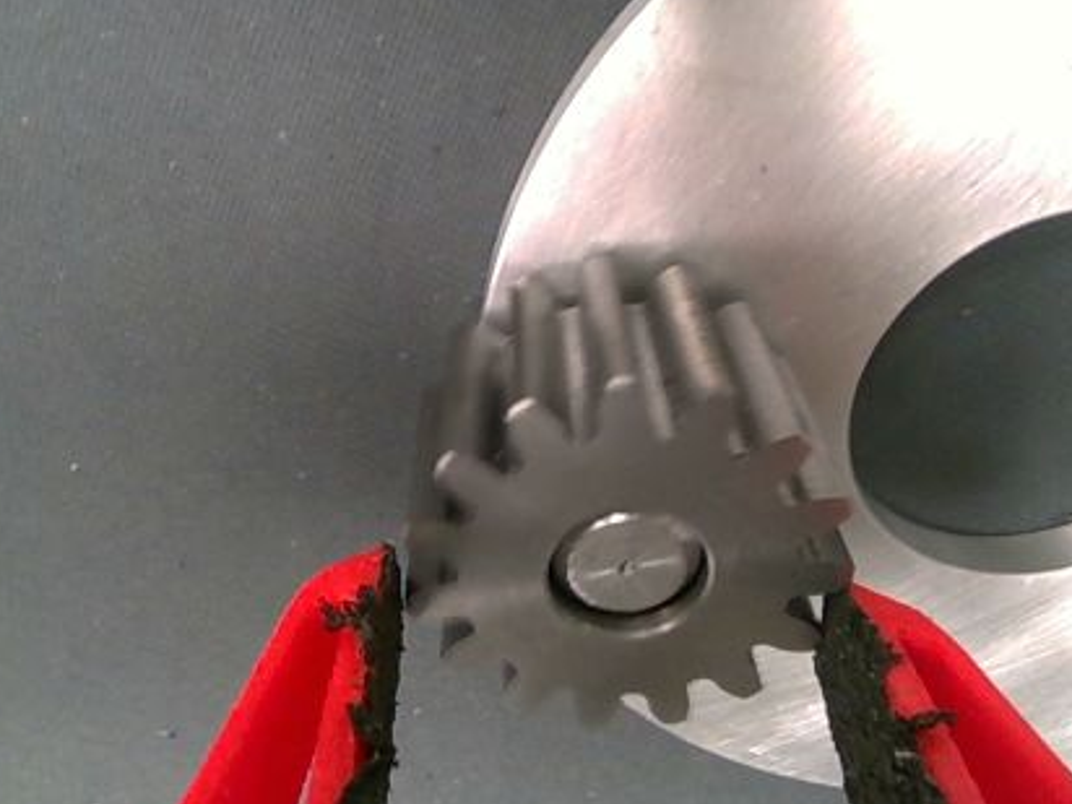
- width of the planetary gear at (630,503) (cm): 4
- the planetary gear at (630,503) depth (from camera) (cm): 9
